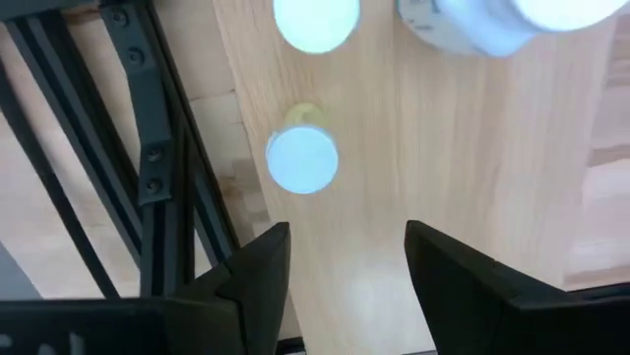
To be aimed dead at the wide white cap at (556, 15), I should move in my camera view up.
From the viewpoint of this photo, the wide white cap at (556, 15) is 3.1 inches away.
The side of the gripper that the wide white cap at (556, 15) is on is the right.
